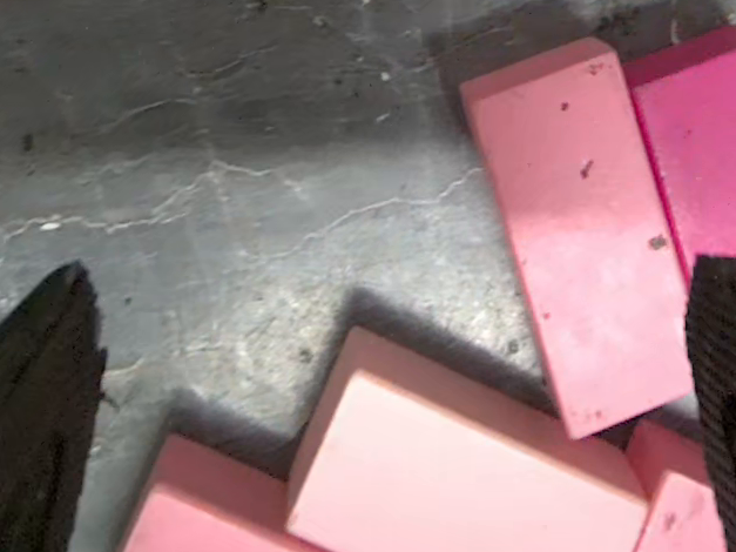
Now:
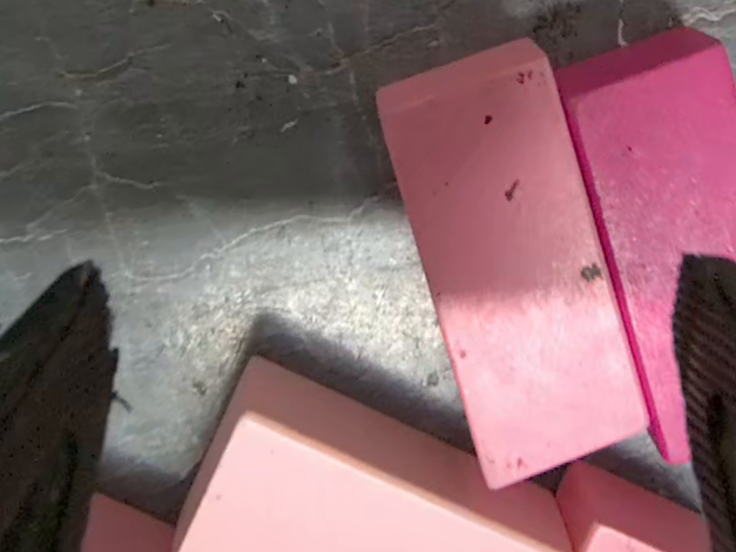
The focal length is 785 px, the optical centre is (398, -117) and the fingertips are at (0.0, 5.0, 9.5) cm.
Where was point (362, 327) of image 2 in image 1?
[449, 300]
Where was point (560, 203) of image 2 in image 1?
[629, 181]
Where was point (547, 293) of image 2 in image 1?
[619, 261]
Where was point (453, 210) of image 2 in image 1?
[535, 188]
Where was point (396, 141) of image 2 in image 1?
[479, 130]
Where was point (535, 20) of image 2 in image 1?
[599, 21]
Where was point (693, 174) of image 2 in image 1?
out of view
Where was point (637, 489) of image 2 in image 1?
[696, 445]
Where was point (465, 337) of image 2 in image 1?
[548, 301]
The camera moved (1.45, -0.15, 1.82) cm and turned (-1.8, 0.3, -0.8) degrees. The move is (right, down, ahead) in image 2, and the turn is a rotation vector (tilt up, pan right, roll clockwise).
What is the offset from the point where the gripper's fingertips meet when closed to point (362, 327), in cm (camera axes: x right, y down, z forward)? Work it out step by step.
In image 1: (449, 300)
Lens distortion: small
Without the rotation = (449, 300) rotated by (1.8, -0.3, 0.8) degrees = (439, 269)
Disparity in x = 439 − 362 = 77 px
Pixels from centre = 439 − 398 = 41 px
Depth = (focal length × move right − pixels from centre × move ahead) ÷ disparity = (785 × 1.45 − 41 × 1.82) ÷ 77 = (1138.25 − 74.62) ÷ 77 = 1063.63 ÷ 77 = 13.8 cm
Right of the camera ≈ -0.6 cm
Down from the camera ≈ 7.3 cm
Offset = (right, down, depth) − fingertips = (-0.6, 7.3, 13.8) − (0.0, 5.0, 9.5) = (-0.6, 2.3, 4.3) cm
Between the fingers? no
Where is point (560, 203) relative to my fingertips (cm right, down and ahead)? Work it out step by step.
In image 1: (629, 181)
Lens distortion: small
Without the rotation = (629, 181) rotated by (1.8, -0.3, 0.8) degrees = (618, 156)
Disparity in x = 618 − 560 = 58 px
Pixels from centre = 618 − 398 = 220 px
Depth = (focal length × move right − pixels from centre × move ahead) ÷ disparity = (785 × 1.45 − 220 × 1.82) ÷ 58 = (1138.25 − 400.4) ÷ 58 = 737.85 ÷ 58 = 12.7 cm
Right of the camera ≈ 2.6 cm
Down from the camera ≈ 4.9 cm
Offset = (right, down, depth) − fingertips = (2.6, 4.9, 12.7) − (0.0, 5.0, 9.5) = (2.6, -0.1, 3.2) cm
Between the fingers? no
